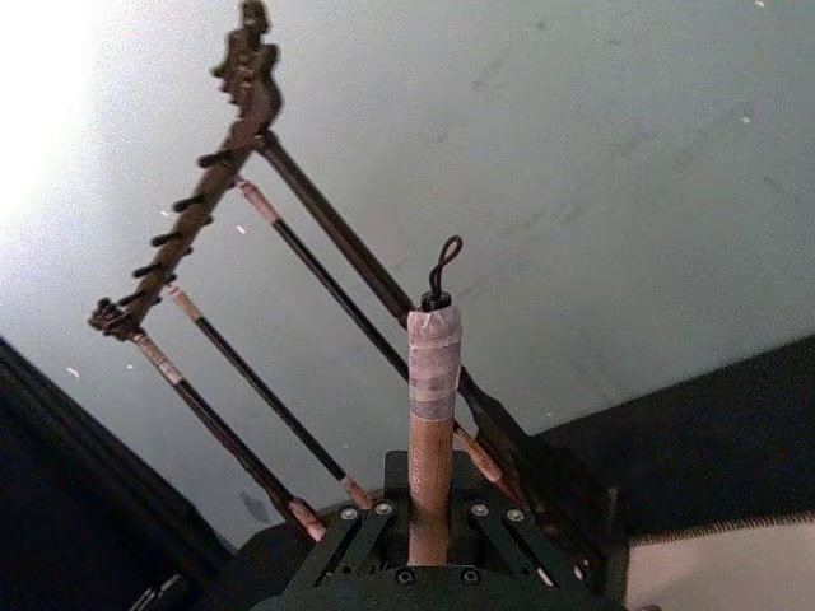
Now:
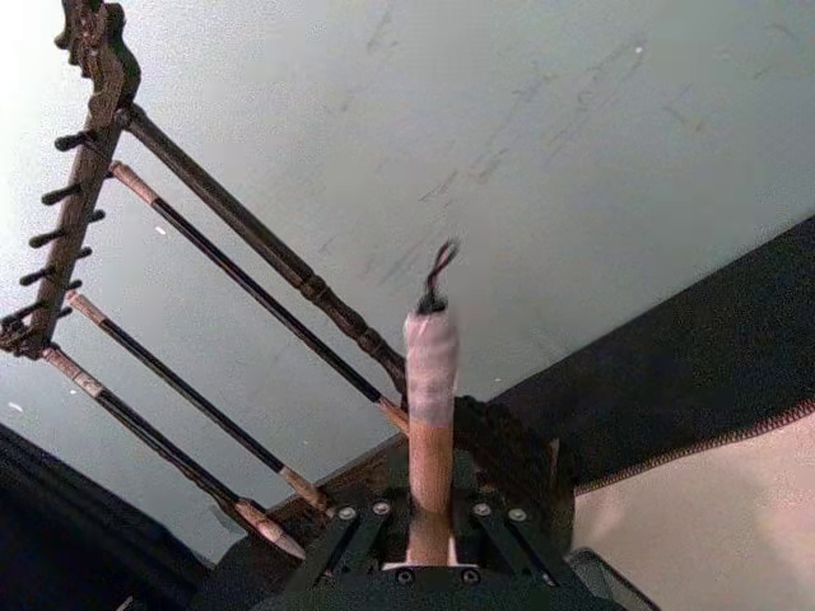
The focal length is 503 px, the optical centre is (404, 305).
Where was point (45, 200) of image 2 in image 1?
[176, 208]
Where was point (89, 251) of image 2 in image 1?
[191, 250]
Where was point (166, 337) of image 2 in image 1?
[228, 329]
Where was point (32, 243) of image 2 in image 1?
[153, 243]
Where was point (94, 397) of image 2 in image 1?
[174, 385]
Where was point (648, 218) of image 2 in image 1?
[729, 280]
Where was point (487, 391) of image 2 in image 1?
[536, 423]
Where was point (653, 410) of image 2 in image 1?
[718, 473]
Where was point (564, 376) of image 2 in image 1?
[621, 421]
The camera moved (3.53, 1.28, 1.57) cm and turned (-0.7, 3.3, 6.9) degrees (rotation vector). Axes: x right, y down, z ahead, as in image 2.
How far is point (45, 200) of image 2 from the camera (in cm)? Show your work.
Match in image 1: (176, 208)
Lens distortion: small
Without the rotation = (176, 208) rotated by (0.7, -3.3, -6.9) degrees = (129, 229)
Shift in x = 129 - 45 = 84 px
Pixels from centre = 129 - 404 = -275 px
Depth = (focal length * move right - pixels from centre * move ahead) / shift = (503 * 3.53 - (-275) * 1.57) / 84 = (1775.59 - (-431.75)) / 84 = 2207.34 / 84 = 26.3 cm
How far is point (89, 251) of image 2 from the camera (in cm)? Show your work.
Match in image 1: (191, 250)
Lens distortion: small
Without the rotation = (191, 250) rotated by (0.7, -3.3, -6.9) degrees = (150, 271)
Shift in x = 150 - 89 = 61 px
Pixels from centre = 150 - 404 = -254 px
Depth = (focal length * move right - pixels from centre * move ahead) / shift = (503 * 3.53 - (-254) * 1.57) / 61 = (1775.59 - (-398.78)) / 61 = 2174.37 / 61 = 35.6 cm
